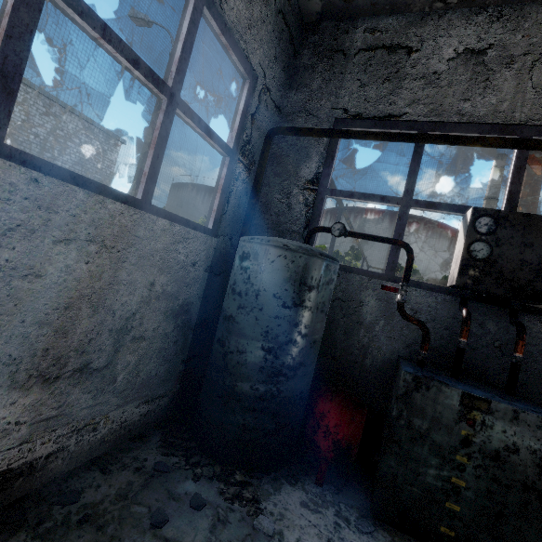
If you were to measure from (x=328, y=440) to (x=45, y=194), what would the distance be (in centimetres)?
378

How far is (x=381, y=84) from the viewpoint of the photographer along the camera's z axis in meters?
4.68

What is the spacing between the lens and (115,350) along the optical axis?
10.2ft

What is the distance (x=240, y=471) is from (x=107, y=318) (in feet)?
7.43

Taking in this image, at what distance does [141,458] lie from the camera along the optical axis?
3.34 m

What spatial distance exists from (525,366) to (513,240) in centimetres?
160

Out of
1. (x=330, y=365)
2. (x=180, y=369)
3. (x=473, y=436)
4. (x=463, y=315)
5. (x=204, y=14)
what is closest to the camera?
(x=473, y=436)

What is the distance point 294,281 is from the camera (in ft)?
11.5

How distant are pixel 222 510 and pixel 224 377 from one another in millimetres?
1224

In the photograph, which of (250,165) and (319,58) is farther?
(319,58)

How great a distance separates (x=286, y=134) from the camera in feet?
14.8

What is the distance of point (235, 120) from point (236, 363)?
3346mm

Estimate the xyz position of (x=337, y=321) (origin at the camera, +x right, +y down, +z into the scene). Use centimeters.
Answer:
(103, 76, 460)

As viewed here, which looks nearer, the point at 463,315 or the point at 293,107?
the point at 463,315

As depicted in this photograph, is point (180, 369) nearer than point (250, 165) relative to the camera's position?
Yes

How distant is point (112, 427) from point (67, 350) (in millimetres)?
1250

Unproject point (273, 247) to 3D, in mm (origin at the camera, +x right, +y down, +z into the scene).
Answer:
(32, -283, 3527)

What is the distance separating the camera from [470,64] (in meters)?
4.25

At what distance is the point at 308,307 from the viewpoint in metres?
3.58

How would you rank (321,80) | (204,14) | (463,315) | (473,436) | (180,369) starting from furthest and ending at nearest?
(321,80), (180,369), (463,315), (204,14), (473,436)

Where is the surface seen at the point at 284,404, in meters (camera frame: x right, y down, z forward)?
(0.15, 1.57, 3.58)

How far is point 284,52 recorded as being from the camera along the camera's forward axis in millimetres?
4886

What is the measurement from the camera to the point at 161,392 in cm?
398
